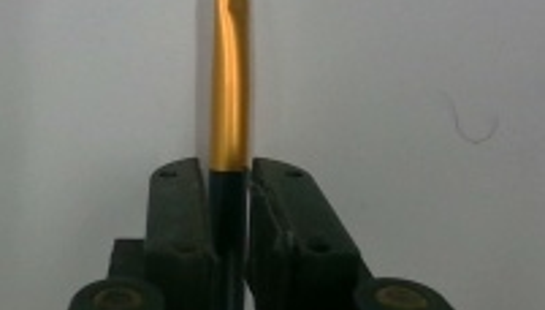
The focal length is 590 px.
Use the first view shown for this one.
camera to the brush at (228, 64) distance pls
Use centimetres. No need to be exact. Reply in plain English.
11 cm, roughly.

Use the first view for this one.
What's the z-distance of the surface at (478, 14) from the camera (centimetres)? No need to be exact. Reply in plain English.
12 cm.

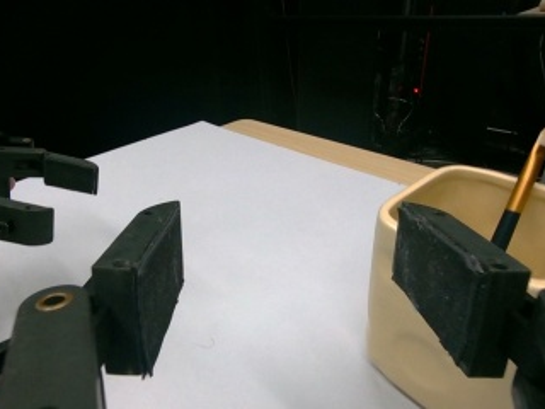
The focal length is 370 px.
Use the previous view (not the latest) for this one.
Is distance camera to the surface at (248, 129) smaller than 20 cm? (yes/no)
Yes

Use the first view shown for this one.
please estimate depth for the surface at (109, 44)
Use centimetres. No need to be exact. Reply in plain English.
I'd say 11 cm.

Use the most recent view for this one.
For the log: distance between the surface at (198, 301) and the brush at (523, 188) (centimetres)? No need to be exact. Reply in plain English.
Roughly 23 cm.

